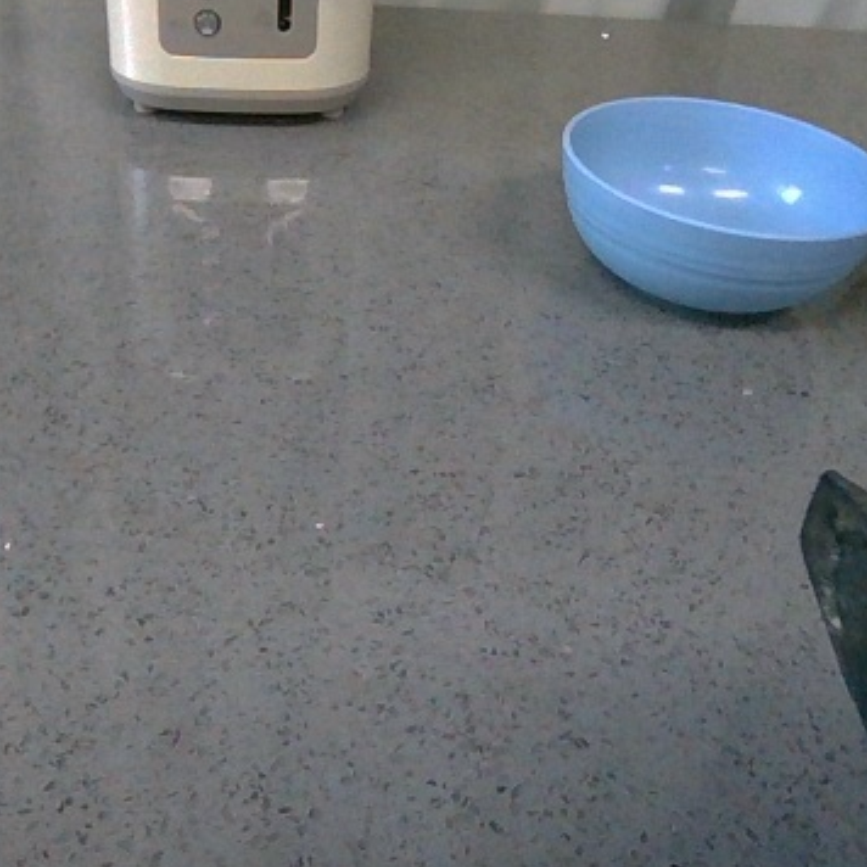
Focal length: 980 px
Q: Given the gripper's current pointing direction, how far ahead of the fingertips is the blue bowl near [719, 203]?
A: 36.6 cm
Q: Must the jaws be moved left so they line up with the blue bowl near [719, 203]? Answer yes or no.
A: no
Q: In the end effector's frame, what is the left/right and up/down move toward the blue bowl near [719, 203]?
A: 20.2 cm to the right, then 13.0 cm down
